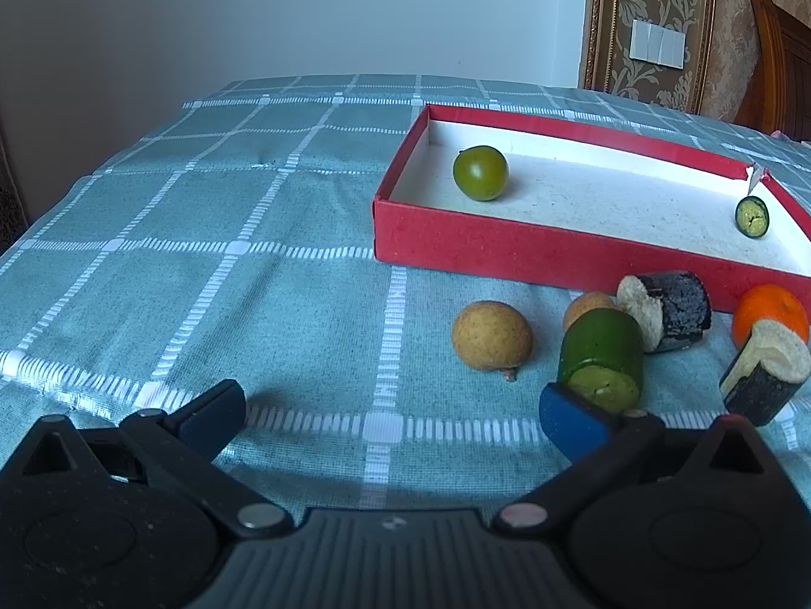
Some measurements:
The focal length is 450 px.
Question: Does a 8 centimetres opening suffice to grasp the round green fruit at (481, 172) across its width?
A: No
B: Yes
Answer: B

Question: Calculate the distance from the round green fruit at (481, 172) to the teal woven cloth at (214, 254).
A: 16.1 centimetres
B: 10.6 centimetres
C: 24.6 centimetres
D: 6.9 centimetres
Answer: A

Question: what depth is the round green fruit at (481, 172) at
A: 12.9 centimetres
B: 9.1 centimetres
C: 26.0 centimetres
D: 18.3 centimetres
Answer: C

